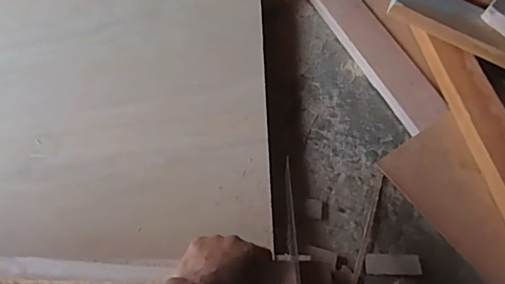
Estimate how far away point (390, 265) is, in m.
0.663
